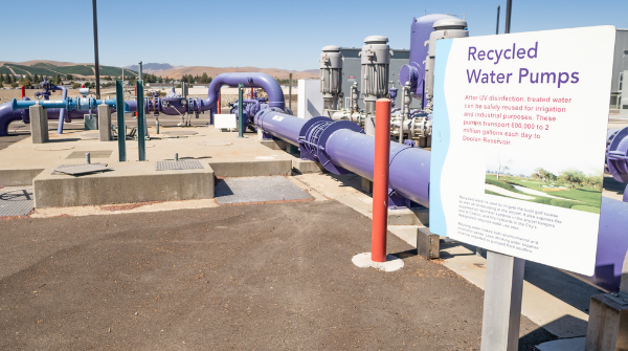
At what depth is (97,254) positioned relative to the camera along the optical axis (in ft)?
19.0

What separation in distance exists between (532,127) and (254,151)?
1047cm

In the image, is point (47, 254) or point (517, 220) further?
point (47, 254)

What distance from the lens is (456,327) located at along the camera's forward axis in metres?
4.11

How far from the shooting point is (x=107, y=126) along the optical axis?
15250 millimetres

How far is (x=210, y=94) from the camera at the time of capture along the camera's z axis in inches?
842

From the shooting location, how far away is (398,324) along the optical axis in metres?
4.17

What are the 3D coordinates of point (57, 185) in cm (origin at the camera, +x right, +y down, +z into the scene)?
(-411, 17, 785)

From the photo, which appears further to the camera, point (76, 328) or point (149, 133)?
point (149, 133)

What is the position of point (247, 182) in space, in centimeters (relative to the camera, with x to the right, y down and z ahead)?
(-136, 15, 1007)

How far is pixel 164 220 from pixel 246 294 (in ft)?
9.81

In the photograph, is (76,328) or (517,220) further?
(76,328)

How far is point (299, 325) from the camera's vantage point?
4137mm

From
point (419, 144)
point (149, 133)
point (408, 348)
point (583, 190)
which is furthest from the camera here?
point (149, 133)

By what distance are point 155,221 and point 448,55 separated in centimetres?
530

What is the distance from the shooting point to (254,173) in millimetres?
10789

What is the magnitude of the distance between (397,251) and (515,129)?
11.0ft

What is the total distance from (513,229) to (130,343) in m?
2.95

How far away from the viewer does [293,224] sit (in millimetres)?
7102

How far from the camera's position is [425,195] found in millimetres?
6133

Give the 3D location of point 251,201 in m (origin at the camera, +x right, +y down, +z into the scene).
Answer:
(-1.06, 0.45, 8.39)

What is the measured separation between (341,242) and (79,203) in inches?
178

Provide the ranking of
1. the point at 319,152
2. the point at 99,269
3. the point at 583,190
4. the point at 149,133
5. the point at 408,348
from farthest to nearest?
the point at 149,133 → the point at 319,152 → the point at 99,269 → the point at 408,348 → the point at 583,190
